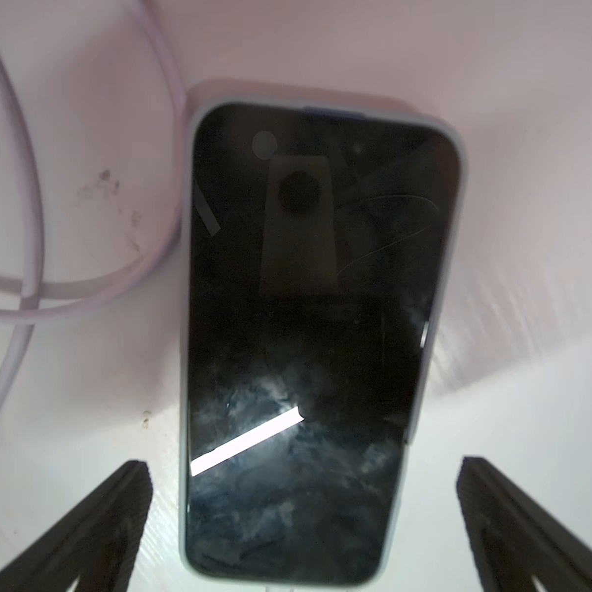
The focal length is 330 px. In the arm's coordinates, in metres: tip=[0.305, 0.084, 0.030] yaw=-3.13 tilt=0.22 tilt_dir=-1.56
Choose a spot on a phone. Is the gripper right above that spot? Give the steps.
Phone: at (319, 334)
Spot straight below the gripper: (302, 449)
Offset right in the image ≈ 0.004 m
Offset up in the image ≈ 0.037 m
Image right, in the arm's axes = (cos(yaw), sin(yaw)) = (cos(-3.13), sin(-3.13)) = (-1.000, -0.012)
Image up, in the arm's axes = (-sin(yaw), cos(yaw)) = (0.012, -1.000)
Move = offset right * image right + offset up * image up = 0.004 * (-1.000, -0.012) + 0.037 * (0.012, -1.000) = (-0.004, -0.037) m
Goal = tip + move = (0.305, 0.084) + (-0.004, -0.037) = (0.301, 0.047) m
Length of the move = sqrt((-0.004)^2 + (-0.037)^2) = 0.037 m
Lined up (within 0.02 m)? 0.037 >= 0.02, so no
